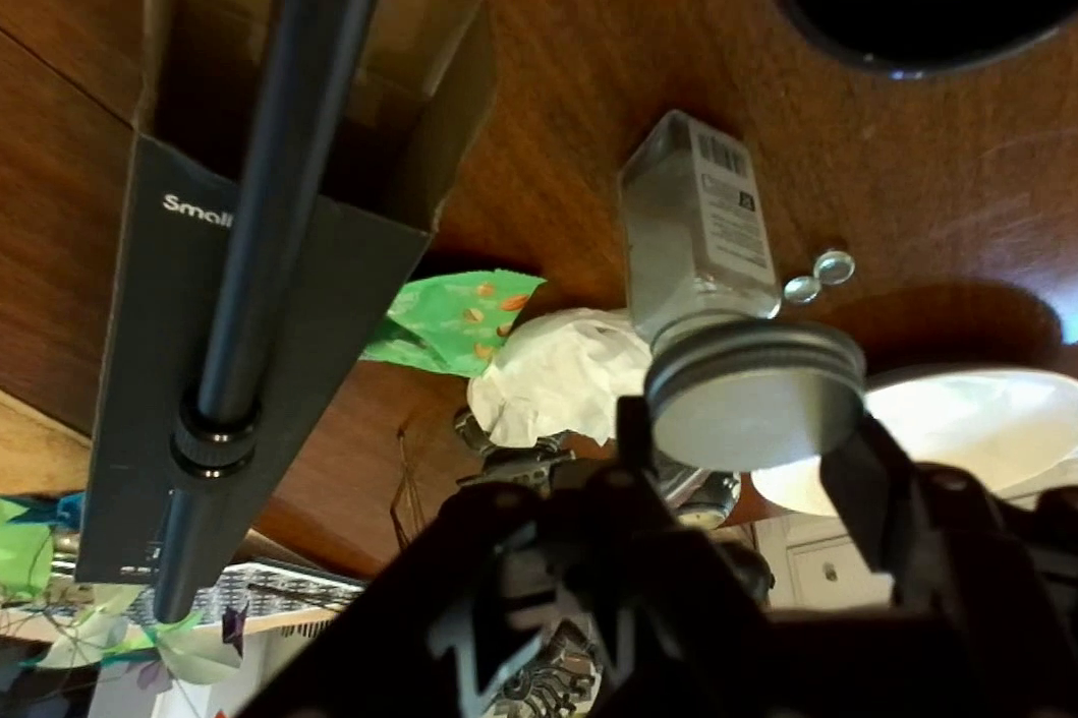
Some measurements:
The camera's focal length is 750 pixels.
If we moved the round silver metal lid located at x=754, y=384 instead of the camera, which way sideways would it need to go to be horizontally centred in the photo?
Left

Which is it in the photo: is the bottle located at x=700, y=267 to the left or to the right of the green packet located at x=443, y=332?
Right

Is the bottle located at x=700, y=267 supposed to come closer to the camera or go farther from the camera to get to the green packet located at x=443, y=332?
Farther

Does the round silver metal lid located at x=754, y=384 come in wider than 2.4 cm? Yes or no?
Yes

